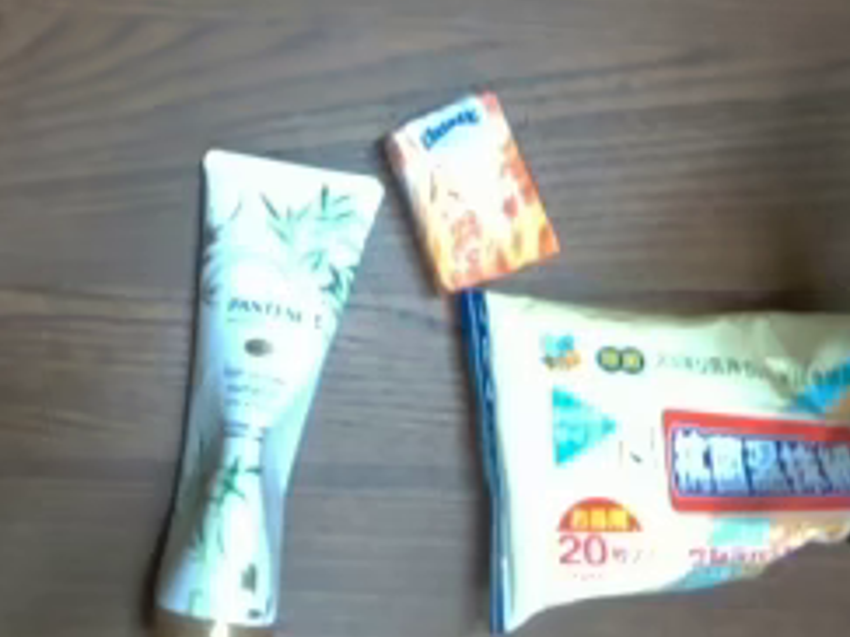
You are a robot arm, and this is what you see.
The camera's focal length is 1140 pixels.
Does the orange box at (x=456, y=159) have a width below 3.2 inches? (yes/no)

yes

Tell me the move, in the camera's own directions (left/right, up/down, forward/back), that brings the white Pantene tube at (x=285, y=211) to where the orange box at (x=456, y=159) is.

right 2.9 inches, up 0.9 inches and forward 0.2 inches

